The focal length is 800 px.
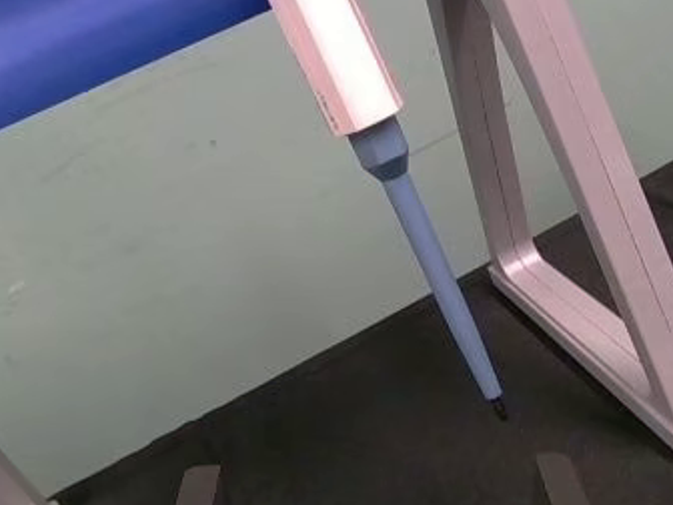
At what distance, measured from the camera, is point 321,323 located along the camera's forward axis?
739mm

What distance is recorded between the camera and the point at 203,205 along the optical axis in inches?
26.62

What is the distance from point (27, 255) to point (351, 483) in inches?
16.47

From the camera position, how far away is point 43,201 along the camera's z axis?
25.18 inches

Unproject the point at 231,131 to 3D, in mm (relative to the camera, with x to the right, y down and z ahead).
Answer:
(-87, -101, 659)

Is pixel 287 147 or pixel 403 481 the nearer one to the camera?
pixel 403 481

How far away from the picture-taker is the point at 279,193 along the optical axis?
68.8cm

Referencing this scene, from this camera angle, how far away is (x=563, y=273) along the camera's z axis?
39.0cm

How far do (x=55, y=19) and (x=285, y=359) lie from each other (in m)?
0.522

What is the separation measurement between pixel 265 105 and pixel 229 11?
1.327 feet

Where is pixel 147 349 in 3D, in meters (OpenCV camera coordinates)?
(-0.166, 0.084, 0.708)

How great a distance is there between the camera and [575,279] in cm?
39.3

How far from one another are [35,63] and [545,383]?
0.232 metres

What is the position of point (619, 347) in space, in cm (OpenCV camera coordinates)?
(11.3, 3.8, 31.8)

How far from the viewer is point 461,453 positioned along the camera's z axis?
32.4 cm

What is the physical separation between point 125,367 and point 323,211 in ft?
0.724

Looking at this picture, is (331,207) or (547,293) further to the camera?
(331,207)

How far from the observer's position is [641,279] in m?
0.255

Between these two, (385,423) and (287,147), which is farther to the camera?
(287,147)

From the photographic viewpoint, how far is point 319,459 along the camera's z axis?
0.356 metres

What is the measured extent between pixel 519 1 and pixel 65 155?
1.548ft
